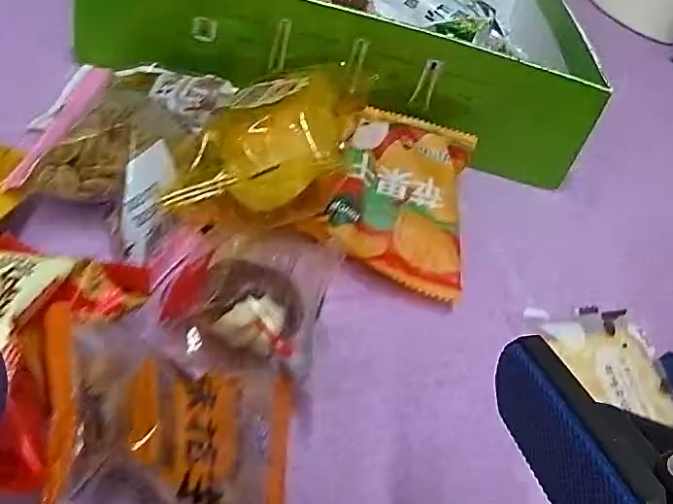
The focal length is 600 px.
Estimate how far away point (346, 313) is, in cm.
22.4
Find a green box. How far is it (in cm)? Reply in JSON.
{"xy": [531, 112], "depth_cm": 27.4}
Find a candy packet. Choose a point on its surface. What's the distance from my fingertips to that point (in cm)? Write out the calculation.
Where the fingertips would meet: pixel (250, 326), depth ≈ 13.1 cm
Candy packet: pixel (261, 159), depth ≈ 21.8 cm
Forward = object depth − fingertip depth = 21.8 − 13.1 = 8.7 cm
Right of the fingertips ≈ 0.4 cm
Down from the fingertips ≈ -3.9 cm
Straight-line distance = √(forward² + right² + down²) = √(8.7² + 0.4² + (-3.9)²) = 9.5 cm
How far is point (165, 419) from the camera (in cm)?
13.8
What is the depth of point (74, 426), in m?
0.137
